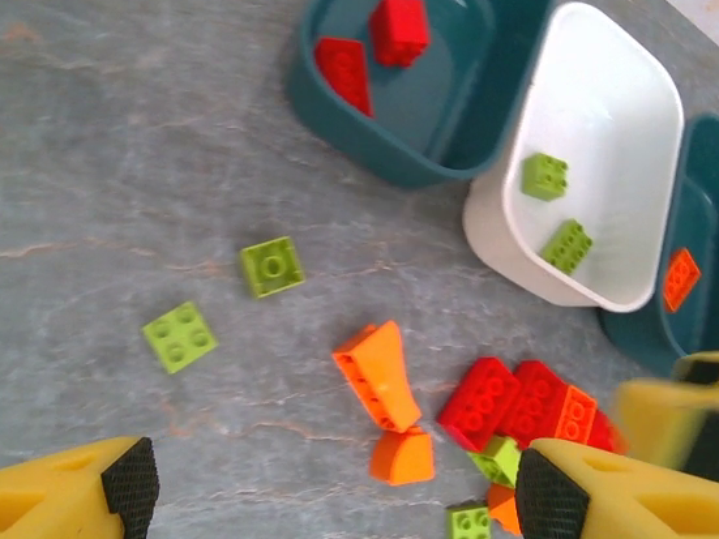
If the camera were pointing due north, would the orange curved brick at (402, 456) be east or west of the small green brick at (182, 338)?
East
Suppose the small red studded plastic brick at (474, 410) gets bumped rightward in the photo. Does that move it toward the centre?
No
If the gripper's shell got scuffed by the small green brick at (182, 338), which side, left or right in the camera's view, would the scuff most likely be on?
Left
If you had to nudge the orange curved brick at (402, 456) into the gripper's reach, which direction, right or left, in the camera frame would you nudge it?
Left
